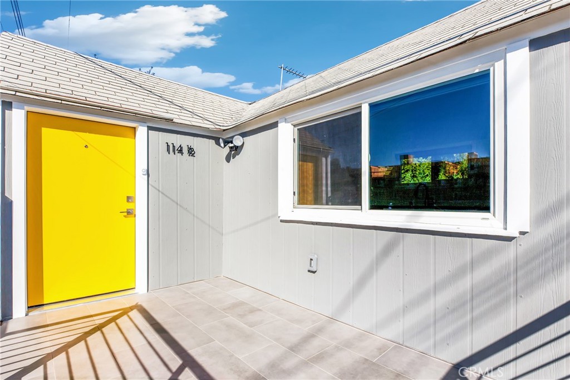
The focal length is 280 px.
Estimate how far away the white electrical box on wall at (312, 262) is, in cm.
311.3
